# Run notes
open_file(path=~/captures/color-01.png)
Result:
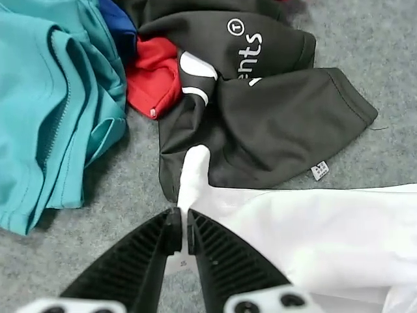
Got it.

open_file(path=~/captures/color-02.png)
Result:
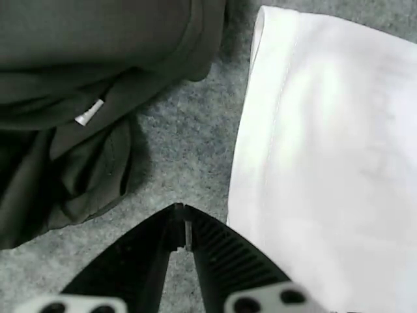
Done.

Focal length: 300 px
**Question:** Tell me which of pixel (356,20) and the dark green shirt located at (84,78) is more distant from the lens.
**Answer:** Pixel (356,20).

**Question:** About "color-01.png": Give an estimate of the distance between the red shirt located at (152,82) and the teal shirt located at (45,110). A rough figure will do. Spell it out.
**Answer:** Eighty-five millimetres.

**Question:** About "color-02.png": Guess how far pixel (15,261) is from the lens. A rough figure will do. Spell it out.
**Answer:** One hundred sixty millimetres.

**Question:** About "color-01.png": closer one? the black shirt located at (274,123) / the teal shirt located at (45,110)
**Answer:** The teal shirt.

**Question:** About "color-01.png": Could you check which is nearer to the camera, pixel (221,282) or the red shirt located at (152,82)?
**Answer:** Pixel (221,282).

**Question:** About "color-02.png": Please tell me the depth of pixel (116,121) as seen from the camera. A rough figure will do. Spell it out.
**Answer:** One hundred forty-six millimetres.

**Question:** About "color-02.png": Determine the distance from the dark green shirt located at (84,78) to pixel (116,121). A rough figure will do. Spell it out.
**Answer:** Fifty-five millimetres.

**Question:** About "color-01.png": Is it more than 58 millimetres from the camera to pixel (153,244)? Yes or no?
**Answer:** Yes.

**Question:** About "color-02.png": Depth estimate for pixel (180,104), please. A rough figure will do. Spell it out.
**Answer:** One hundred fifty-three millimetres.

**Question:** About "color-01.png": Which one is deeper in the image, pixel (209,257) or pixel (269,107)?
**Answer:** Pixel (269,107).

